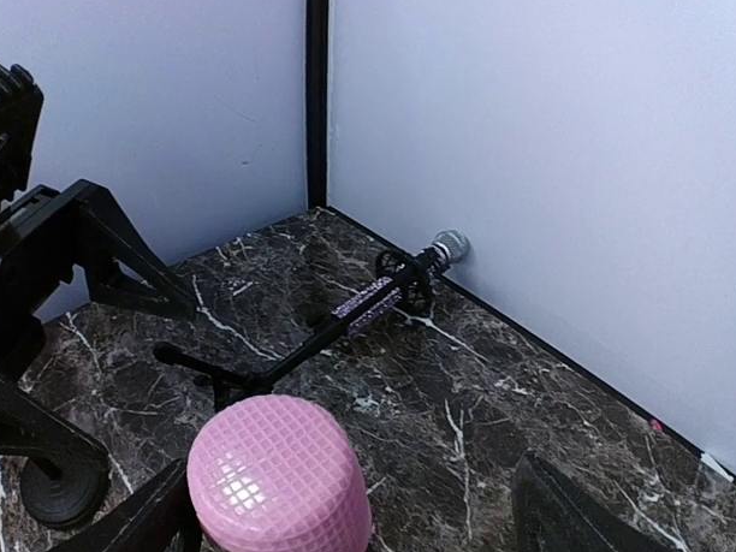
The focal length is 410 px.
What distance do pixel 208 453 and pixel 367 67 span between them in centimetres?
66.1

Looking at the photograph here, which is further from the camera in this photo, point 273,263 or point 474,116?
point 273,263

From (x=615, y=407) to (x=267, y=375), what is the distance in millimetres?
430

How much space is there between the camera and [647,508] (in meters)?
0.338

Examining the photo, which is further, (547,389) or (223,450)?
(547,389)

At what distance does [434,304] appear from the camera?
595 mm

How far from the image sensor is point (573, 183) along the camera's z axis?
0.447 m

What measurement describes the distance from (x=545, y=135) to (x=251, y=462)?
0.491 meters

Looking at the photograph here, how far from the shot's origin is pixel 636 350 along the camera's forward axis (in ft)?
1.486

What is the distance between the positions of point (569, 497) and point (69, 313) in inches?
26.61

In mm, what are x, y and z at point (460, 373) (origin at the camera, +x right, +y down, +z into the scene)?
(115, 121, 495)

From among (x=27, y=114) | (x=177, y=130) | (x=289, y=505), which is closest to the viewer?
(x=289, y=505)

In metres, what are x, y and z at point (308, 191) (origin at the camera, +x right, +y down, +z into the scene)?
(-0.123, -0.175, 0.841)

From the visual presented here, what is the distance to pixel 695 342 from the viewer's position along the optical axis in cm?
38.3

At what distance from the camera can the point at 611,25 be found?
33.1 cm

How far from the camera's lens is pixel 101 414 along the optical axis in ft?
1.309

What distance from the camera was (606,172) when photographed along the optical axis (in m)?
0.410

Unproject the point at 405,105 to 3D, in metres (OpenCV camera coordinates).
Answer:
(0.059, -0.261, 0.593)

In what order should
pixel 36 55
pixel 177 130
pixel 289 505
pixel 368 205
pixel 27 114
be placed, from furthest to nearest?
pixel 368 205, pixel 177 130, pixel 36 55, pixel 27 114, pixel 289 505

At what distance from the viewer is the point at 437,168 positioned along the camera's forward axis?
59.8cm

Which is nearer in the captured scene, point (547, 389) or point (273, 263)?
point (547, 389)

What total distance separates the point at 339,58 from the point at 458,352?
0.523m

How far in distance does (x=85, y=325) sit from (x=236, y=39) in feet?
1.650
